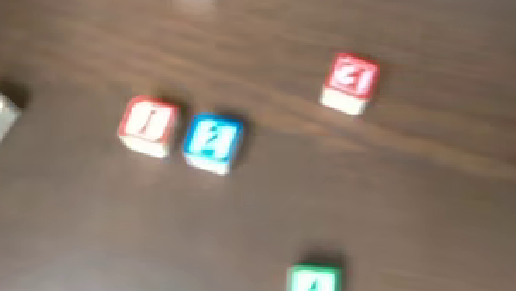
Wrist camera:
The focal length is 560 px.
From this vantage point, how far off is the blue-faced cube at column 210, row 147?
0.379m

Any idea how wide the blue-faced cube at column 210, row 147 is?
0.035m

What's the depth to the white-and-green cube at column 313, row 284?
0.355m

